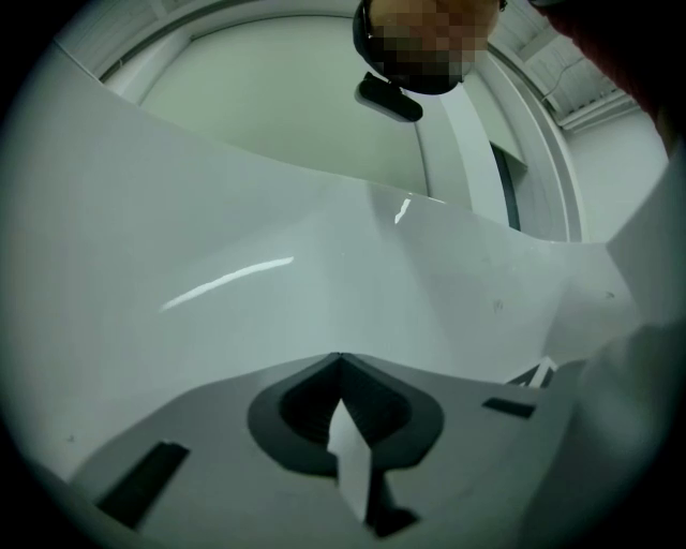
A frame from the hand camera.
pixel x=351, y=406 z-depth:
88 millimetres
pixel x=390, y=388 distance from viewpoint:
59 millimetres
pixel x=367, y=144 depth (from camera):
454 millimetres
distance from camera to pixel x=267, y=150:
385 millimetres
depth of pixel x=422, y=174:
504 millimetres
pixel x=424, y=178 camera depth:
507 millimetres
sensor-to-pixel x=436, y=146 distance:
443 millimetres
